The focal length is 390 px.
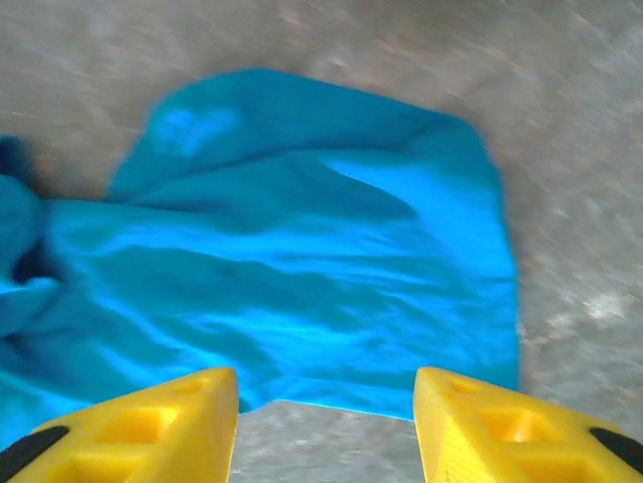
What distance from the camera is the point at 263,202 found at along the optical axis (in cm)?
20.7

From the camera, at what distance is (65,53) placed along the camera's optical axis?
0.773ft

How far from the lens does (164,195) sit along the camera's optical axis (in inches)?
8.79

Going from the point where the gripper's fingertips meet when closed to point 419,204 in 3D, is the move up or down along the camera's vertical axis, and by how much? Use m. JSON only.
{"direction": "up", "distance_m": 0.051}

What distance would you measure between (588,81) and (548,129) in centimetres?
2.3

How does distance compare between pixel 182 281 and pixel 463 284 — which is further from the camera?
pixel 182 281

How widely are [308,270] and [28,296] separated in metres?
0.20

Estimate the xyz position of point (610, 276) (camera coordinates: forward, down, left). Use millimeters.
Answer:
(180, 18, -132)

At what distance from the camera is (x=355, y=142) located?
19.6 cm

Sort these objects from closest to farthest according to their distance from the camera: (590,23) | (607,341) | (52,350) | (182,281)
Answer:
(590,23) → (607,341) → (182,281) → (52,350)

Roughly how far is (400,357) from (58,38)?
10.88 inches

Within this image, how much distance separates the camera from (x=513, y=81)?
0.17 m

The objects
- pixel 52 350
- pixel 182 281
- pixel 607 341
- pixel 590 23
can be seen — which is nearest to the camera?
pixel 590 23

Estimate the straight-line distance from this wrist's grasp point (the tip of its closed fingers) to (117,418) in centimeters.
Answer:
4.5

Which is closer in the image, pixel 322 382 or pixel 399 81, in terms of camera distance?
pixel 399 81

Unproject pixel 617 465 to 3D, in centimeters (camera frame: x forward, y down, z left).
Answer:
(5.5, 3.2, -4.1)

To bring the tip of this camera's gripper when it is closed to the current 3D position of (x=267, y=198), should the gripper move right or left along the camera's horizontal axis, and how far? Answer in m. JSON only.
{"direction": "left", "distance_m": 0.031}

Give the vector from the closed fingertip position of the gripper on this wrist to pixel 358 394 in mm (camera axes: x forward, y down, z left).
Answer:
(140, 58, -19)

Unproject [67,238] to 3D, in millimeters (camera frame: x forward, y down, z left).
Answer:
(247, 0, 164)

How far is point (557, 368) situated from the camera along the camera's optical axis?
0.20m

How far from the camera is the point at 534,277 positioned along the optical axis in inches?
7.49

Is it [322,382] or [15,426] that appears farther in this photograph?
[15,426]

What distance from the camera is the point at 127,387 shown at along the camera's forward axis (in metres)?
0.26

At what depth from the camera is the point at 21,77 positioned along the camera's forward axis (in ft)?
0.82

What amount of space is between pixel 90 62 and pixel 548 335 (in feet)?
0.97

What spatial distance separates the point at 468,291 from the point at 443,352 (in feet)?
0.12

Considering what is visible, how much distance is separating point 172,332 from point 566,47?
0.826ft
